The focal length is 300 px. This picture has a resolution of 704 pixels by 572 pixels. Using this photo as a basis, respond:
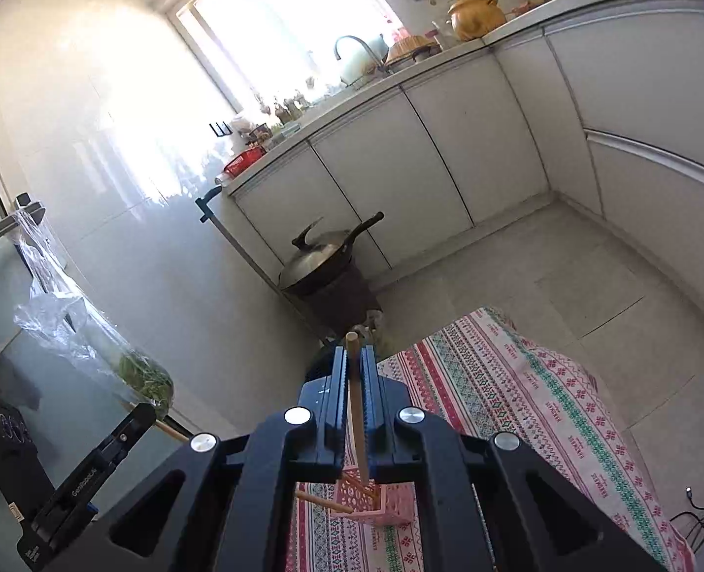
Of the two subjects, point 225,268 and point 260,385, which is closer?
point 260,385

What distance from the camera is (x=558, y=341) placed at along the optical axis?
0.68 metres

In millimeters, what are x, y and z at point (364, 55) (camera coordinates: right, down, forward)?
(56, -1106, 1155)

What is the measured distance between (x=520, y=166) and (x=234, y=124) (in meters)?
1.47

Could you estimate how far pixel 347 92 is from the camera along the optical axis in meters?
1.38

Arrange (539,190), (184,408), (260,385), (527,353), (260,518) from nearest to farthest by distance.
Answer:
1. (260,518)
2. (527,353)
3. (184,408)
4. (260,385)
5. (539,190)

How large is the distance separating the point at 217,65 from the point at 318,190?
1250 mm

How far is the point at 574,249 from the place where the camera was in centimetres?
87.0

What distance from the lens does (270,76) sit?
1428 mm

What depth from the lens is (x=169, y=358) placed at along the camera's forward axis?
0.62 m

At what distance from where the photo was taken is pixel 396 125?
3.289ft

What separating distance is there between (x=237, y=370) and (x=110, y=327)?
0.53 metres

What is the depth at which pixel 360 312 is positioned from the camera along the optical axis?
1145 mm

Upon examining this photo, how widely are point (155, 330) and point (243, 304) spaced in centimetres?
38.2

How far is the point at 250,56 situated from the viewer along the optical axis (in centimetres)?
136.8

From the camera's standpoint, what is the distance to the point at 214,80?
1.43 metres

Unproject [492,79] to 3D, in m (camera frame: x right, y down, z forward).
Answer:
(0.529, -0.779, 0.861)

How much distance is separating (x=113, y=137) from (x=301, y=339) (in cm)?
103.7

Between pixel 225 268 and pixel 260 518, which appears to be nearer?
pixel 260 518

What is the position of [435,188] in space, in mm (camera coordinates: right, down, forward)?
(329, -384, 1123)

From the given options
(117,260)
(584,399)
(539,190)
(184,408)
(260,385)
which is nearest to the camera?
(584,399)

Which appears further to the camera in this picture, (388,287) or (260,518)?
(388,287)

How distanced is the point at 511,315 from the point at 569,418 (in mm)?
586
